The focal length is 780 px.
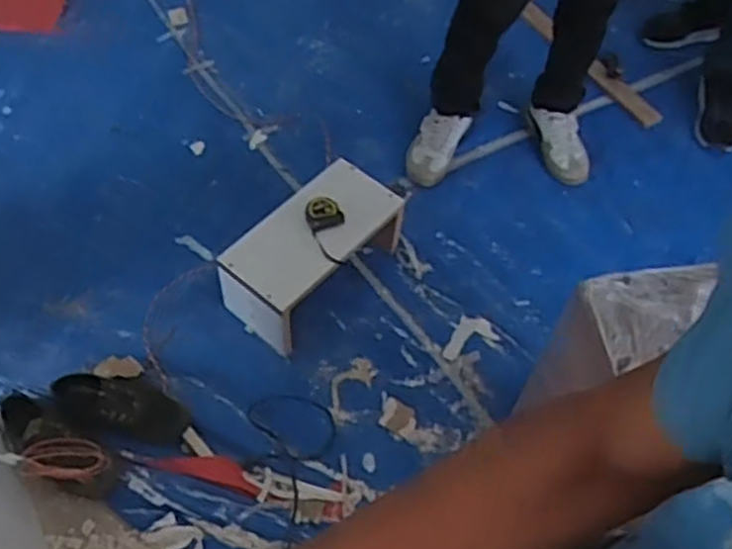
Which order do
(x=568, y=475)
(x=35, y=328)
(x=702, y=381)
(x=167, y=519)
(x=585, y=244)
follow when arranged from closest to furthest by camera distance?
1. (x=702, y=381)
2. (x=568, y=475)
3. (x=167, y=519)
4. (x=35, y=328)
5. (x=585, y=244)

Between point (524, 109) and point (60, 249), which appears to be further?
point (524, 109)

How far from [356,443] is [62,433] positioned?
1.749ft

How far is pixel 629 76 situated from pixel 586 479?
1.647 metres

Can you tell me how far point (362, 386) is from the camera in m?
1.521

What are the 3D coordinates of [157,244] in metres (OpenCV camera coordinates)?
(-0.470, -0.067, 1.717)

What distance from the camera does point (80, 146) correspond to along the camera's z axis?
1.839 metres

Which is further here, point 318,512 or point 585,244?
point 585,244

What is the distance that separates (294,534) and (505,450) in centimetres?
97.6

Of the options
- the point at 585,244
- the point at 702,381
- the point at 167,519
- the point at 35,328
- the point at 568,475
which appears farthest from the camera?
the point at 585,244

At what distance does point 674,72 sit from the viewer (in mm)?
1913

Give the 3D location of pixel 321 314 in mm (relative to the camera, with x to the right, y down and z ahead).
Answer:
(-91, 79, 1576)

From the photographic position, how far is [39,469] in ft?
4.040

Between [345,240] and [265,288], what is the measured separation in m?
0.195

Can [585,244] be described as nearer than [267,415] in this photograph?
No

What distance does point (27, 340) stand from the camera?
1.546m

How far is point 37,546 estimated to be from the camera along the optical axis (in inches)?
50.49

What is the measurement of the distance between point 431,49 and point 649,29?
0.613 m

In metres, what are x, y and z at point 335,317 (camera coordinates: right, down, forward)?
(-0.063, 0.085, 1.582)

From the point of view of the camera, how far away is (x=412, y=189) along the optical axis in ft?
5.822

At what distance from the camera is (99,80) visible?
194.4cm

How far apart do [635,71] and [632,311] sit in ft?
3.976

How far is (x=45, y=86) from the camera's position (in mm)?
1931
